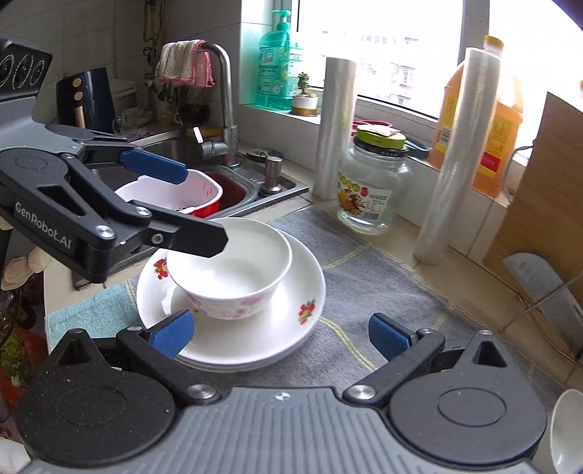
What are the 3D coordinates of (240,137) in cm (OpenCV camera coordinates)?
(-12.0, -32.3, 73.1)

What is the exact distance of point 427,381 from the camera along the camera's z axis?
0.05 m

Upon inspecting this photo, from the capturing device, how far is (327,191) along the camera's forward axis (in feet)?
1.54

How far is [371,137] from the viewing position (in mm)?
328

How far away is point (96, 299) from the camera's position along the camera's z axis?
262 mm

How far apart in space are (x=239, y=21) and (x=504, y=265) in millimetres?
776

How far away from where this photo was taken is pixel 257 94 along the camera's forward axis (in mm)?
646

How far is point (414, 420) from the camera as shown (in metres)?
0.04

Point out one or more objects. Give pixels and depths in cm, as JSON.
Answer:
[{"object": "basket", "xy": [175, 197], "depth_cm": 54.8}, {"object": "cloth", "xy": [364, 292], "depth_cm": 30.6}, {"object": "sink", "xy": [284, 186], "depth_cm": 51.8}, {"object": "bowl", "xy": [233, 269], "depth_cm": 27.3}]

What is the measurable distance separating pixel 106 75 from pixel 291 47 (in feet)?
2.35

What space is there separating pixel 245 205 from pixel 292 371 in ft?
0.93

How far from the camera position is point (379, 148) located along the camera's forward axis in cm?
33.1

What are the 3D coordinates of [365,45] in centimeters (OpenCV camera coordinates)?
(19.8, -48.1, 48.3)

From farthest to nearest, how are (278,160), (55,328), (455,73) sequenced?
(278,160) > (455,73) > (55,328)

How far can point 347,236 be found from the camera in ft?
1.28

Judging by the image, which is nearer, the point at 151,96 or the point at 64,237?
the point at 64,237

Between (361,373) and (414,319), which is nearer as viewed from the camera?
(361,373)

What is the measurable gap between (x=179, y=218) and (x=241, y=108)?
68.6 cm
